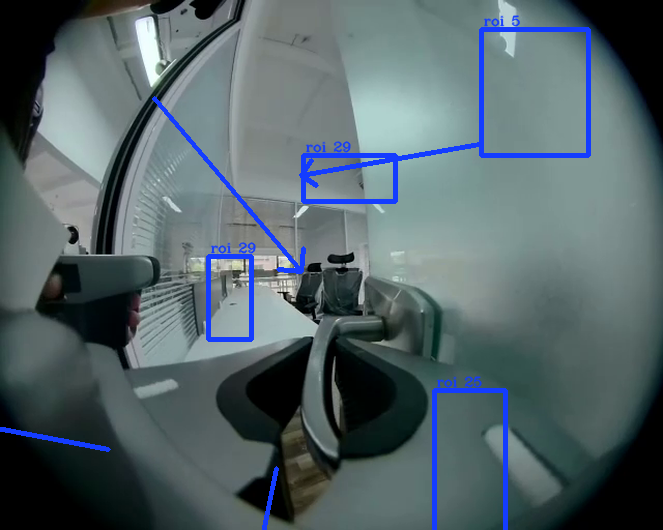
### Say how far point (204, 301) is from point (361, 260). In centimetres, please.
360 cm

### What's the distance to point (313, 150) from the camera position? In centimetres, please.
315 cm

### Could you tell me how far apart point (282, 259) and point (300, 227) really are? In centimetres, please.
78 cm

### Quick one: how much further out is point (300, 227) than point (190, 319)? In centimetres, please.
275 cm

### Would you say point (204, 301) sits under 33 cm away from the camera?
nope

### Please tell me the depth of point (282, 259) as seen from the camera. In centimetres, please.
313 cm

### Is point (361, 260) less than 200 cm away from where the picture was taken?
nope

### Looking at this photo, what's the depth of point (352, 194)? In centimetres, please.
381 cm

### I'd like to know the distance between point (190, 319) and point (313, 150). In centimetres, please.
388 cm

